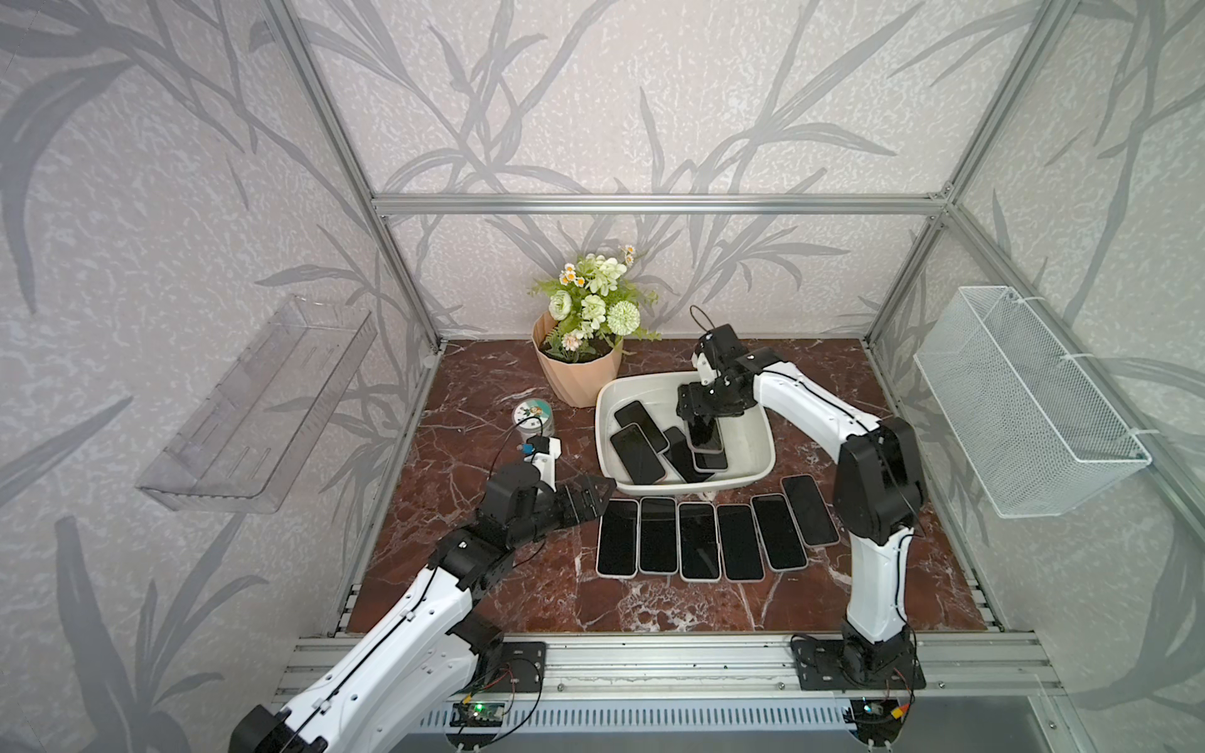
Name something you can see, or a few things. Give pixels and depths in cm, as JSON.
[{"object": "phone with pink case", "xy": [619, 523], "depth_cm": 90.1}, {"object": "large phone grey case", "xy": [776, 525], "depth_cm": 89.6}, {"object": "phone pink case in box", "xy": [742, 561], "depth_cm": 85.4}, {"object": "phone with cream case", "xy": [698, 531], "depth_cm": 88.6}, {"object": "beige flower pot", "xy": [586, 383], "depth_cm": 98.8}, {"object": "aluminium base rail", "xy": [546, 674], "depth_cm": 76.7}]
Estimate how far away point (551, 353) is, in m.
0.963
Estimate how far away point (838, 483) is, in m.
0.558
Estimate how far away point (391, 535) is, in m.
0.895
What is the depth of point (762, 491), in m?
0.955
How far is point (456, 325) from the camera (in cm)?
123.7
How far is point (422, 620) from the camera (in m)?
0.495
